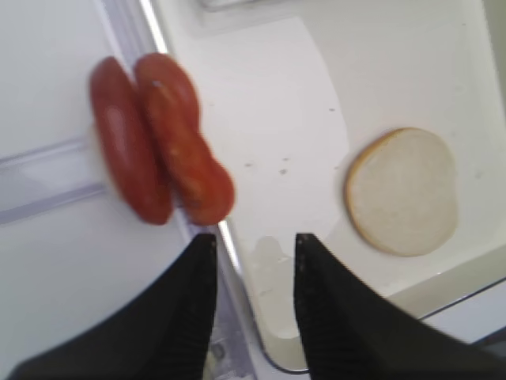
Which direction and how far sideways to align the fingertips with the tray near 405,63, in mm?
right: 107 mm

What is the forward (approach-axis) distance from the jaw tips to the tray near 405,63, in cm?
18.0 cm

